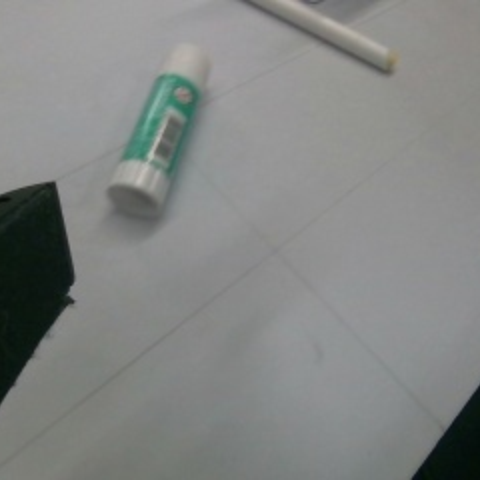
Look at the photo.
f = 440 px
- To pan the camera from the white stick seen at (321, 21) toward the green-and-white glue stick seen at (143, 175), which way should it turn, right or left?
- Left.
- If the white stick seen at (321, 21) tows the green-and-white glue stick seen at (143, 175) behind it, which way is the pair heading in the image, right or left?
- Right.
